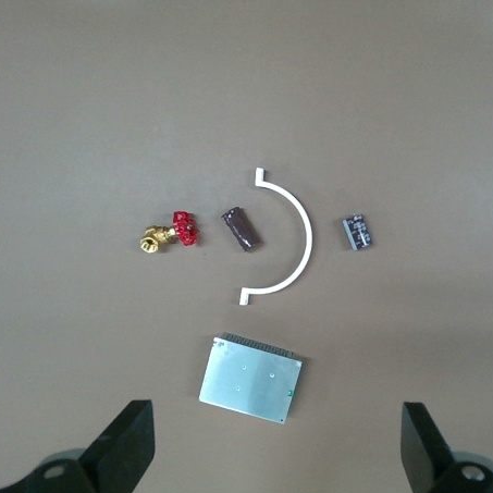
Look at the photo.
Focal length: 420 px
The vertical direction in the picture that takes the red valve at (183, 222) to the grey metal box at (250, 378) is down.
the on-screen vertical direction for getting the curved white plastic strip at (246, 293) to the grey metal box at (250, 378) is down
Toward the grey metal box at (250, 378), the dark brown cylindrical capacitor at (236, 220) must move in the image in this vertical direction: down.
